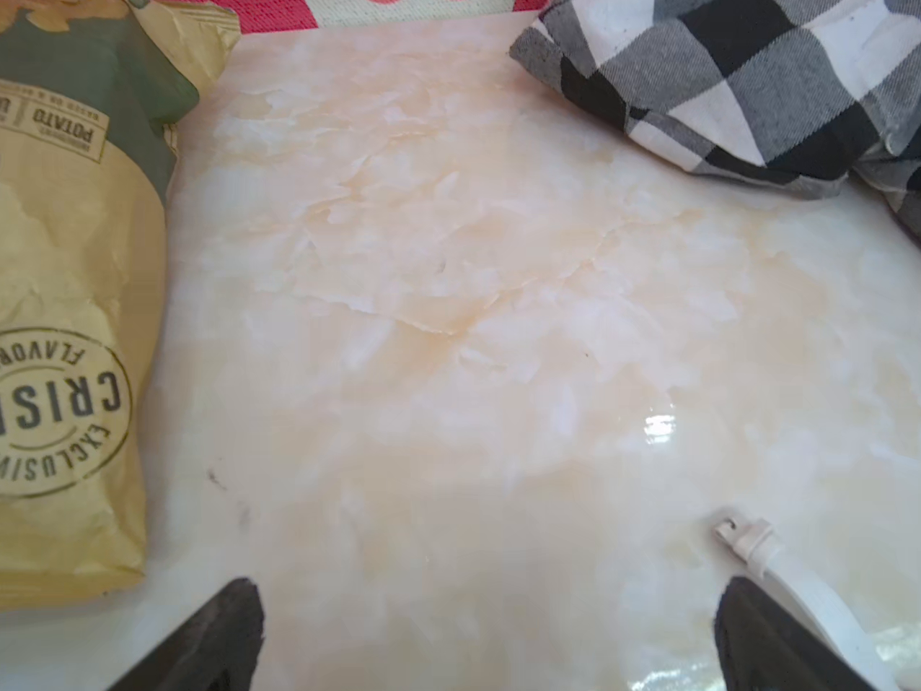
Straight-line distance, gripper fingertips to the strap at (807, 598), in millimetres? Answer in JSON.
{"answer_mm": 105}

